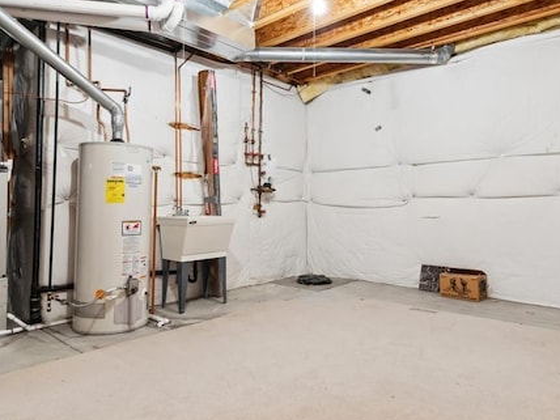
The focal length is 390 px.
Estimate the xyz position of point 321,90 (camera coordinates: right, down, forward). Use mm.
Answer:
(558, -1595, 5216)

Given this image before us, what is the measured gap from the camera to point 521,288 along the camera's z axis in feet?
12.2

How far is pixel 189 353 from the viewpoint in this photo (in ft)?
8.02

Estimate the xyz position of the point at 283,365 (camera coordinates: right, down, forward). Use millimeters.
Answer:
(22, 895, 2238)

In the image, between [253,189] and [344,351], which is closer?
[344,351]

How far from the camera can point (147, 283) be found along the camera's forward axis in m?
3.11

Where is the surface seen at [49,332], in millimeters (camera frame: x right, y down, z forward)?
(-1676, 895, 2888)

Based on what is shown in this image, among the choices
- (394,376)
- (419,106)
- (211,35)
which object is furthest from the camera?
(419,106)

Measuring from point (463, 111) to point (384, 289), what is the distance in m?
2.10

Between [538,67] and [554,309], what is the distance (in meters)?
2.26

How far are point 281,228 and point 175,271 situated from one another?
1632 mm

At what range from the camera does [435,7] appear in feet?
10.9

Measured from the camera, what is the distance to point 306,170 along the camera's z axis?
17.7ft

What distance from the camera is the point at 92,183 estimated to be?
287 centimetres

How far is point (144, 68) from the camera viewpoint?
3.72m

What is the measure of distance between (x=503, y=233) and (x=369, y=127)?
1949 mm

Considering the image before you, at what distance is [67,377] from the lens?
82.5 inches

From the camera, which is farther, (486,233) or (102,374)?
(486,233)

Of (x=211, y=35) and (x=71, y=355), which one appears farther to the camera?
(x=211, y=35)

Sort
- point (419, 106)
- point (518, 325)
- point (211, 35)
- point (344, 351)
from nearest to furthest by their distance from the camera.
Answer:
point (344, 351) → point (518, 325) → point (211, 35) → point (419, 106)

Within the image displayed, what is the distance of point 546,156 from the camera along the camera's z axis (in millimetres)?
3580

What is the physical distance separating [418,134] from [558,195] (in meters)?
1.52

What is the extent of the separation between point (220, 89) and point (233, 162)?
0.82 meters
